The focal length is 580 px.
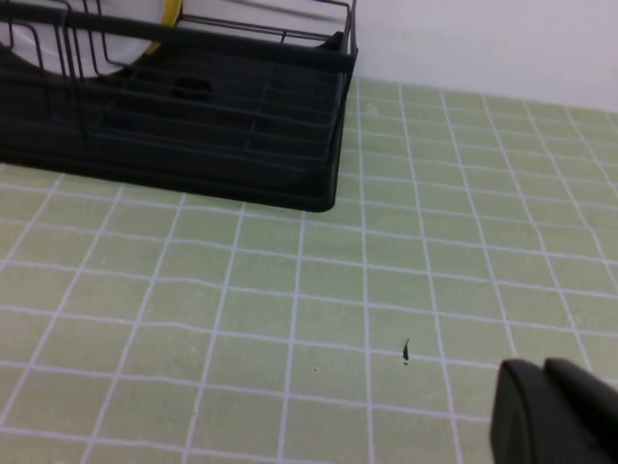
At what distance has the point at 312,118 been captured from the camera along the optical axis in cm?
57.2

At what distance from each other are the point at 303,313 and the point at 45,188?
23.1 cm

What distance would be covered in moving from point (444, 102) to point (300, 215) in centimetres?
27.9

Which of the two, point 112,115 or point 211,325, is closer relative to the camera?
point 211,325

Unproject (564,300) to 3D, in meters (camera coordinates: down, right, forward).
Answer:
(0.043, 0.198, 0.455)

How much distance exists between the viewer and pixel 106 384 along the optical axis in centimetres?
34.5

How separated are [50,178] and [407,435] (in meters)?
0.337

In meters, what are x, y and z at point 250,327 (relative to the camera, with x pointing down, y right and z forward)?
(0.055, -0.038, 0.391)

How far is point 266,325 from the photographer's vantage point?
0.394m

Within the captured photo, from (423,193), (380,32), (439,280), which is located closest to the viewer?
(439,280)

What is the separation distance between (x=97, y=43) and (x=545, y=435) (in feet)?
1.866

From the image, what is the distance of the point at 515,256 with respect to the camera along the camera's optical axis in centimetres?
48.5

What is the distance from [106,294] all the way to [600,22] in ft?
1.941

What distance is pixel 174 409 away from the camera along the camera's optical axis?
339mm

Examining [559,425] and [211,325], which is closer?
[559,425]

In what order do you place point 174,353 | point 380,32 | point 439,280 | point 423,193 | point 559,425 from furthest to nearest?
point 380,32
point 423,193
point 439,280
point 174,353
point 559,425

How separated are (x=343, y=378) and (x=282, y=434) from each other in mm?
56

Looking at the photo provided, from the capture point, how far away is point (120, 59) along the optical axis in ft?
1.876

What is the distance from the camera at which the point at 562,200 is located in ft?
1.820

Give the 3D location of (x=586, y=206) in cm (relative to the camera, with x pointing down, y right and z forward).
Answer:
(-3.6, 26.2, 55.4)

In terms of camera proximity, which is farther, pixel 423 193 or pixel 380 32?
pixel 380 32

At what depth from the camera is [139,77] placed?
58.9 cm

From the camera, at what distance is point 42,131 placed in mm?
485
